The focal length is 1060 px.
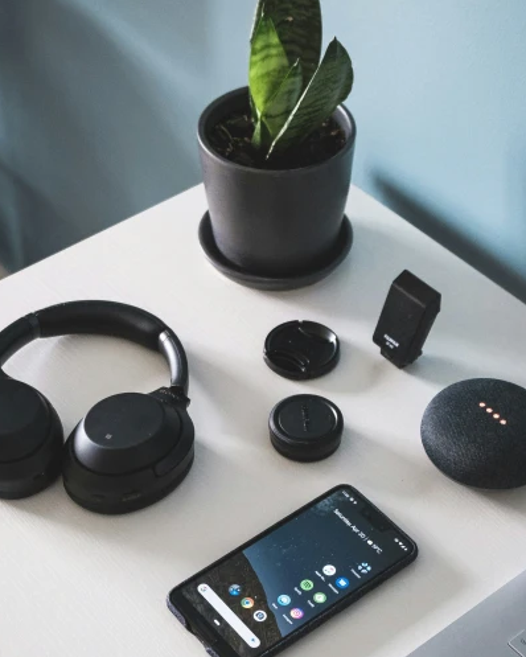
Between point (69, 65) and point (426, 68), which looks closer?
point (426, 68)

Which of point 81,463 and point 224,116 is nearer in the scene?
point 81,463

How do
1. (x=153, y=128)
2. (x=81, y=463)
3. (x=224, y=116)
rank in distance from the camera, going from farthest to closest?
(x=153, y=128) → (x=224, y=116) → (x=81, y=463)

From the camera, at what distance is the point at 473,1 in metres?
0.83

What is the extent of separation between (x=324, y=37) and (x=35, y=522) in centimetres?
52

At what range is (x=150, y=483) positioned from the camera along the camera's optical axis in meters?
0.70

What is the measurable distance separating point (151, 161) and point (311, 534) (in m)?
0.72

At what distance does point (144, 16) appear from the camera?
1187 millimetres

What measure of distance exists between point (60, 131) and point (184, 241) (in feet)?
1.96

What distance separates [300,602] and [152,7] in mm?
742

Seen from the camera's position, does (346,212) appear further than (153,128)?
No

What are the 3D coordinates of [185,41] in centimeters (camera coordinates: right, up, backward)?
(-8, 31, -116)

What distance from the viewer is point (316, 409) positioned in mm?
764

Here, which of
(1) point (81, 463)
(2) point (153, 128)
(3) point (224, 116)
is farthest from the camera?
(2) point (153, 128)

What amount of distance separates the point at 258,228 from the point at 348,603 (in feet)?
1.02

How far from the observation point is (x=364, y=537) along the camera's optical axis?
70 centimetres

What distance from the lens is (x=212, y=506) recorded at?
2.37ft

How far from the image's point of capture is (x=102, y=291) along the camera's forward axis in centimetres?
87

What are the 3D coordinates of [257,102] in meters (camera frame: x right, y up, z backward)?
(0.00, 0.17, -0.81)

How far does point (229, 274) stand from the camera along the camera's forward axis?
881 mm

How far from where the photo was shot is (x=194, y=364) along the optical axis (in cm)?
81

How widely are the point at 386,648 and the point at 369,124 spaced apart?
1.68ft

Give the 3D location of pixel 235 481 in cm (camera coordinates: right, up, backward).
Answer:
(-2, -11, -74)
